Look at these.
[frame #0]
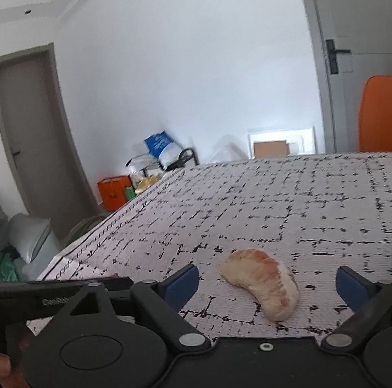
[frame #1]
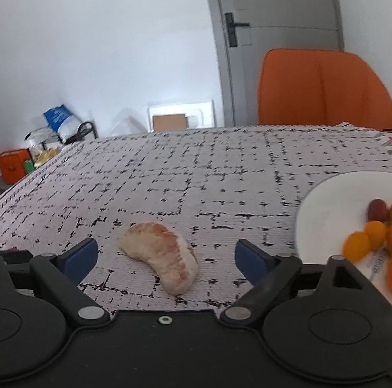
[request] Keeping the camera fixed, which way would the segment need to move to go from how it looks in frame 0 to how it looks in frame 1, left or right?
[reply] Left.
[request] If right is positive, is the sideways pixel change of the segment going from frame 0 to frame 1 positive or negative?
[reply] Negative.
